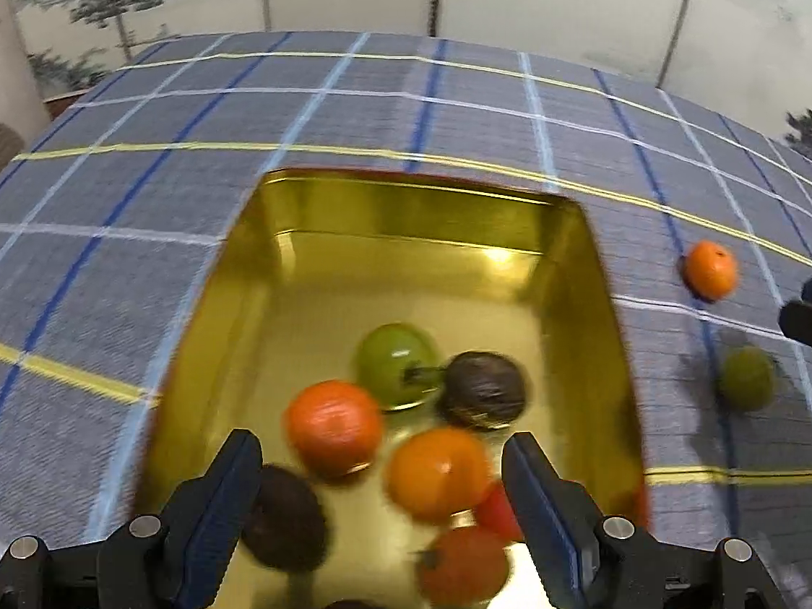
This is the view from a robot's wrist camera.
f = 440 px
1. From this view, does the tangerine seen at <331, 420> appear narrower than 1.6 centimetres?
no
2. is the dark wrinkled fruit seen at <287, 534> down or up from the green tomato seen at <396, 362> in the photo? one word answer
down
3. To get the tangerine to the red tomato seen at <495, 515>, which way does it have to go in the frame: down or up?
down
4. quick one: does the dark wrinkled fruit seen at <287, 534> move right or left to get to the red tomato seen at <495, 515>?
right
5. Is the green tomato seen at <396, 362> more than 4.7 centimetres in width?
no
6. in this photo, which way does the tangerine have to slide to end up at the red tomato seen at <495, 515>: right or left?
right
